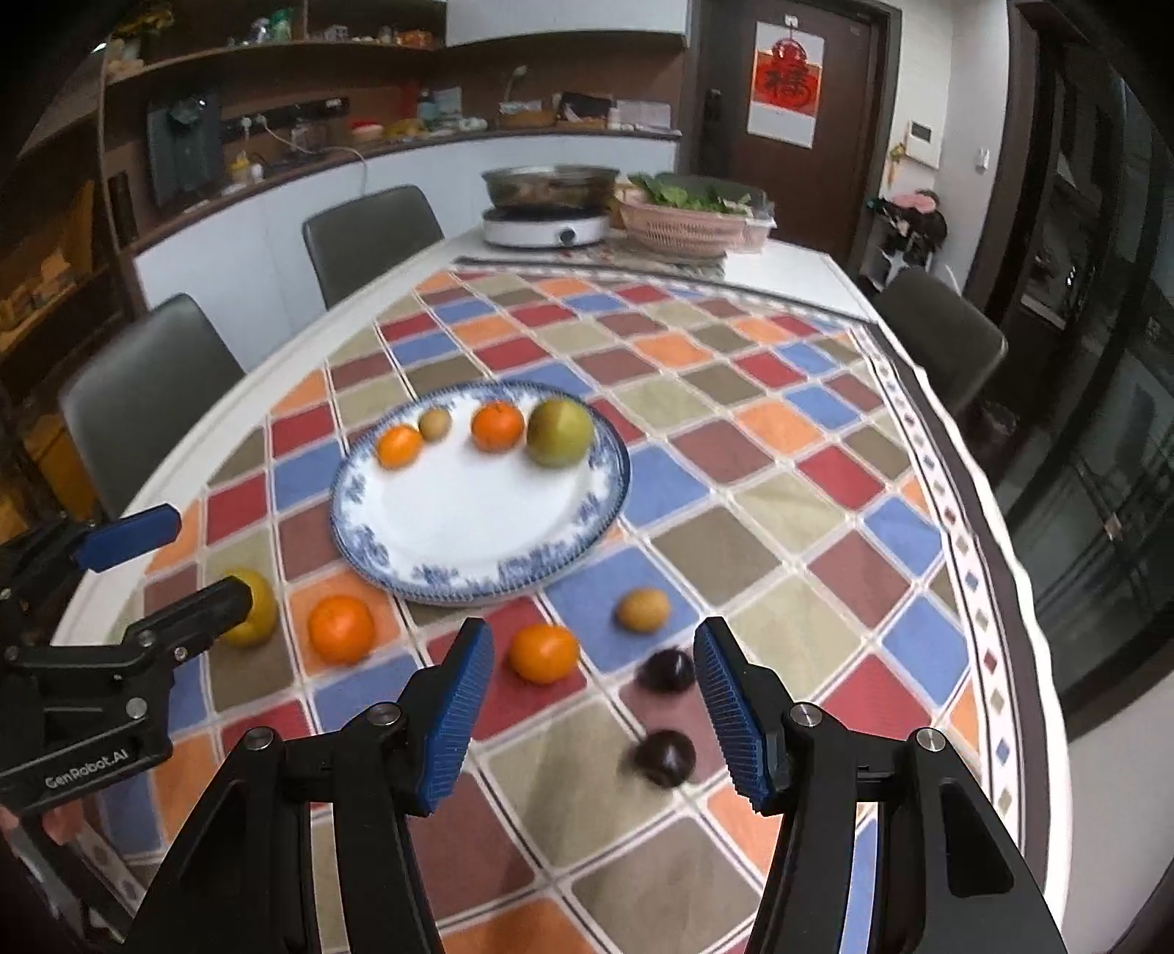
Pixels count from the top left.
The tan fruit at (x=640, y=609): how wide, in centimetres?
Around 3.0 cm.
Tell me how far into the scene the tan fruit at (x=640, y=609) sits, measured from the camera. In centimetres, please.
Around 23.3 cm.
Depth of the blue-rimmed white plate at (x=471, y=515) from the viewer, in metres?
Around 0.294 m.
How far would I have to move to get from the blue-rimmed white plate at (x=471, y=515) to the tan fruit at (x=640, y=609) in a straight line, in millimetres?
Around 132 mm.
